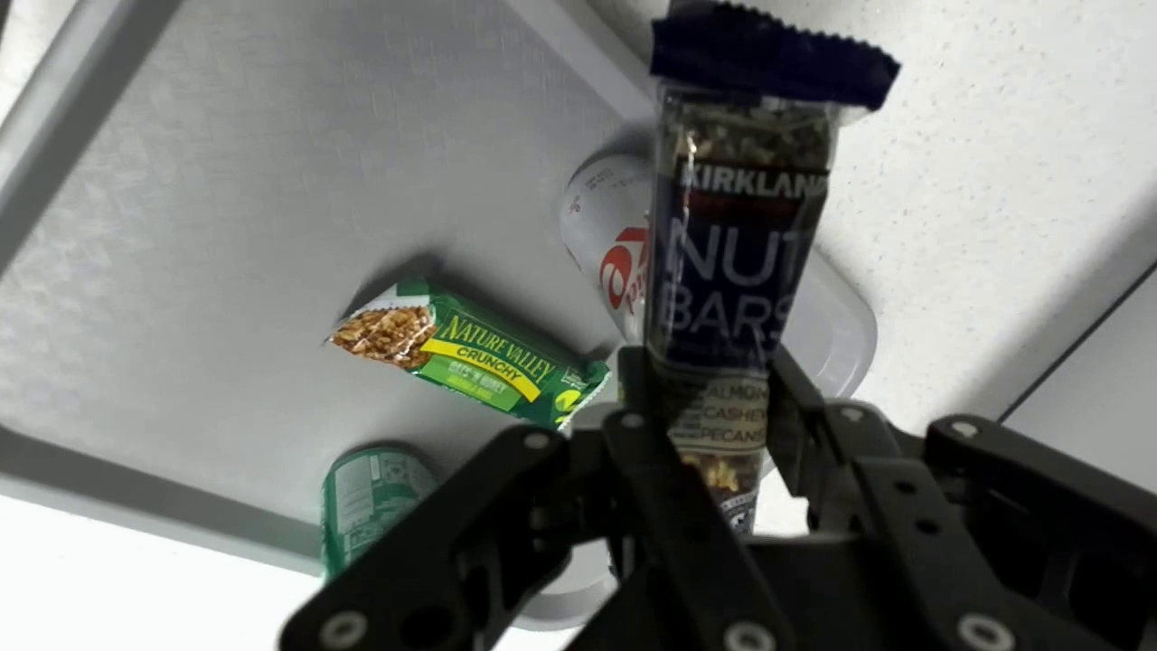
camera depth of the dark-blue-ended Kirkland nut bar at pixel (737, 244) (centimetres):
12.9
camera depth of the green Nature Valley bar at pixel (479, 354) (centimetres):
30.4
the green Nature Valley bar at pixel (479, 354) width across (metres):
0.044
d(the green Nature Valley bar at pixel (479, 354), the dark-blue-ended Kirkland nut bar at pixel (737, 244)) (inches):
7.7
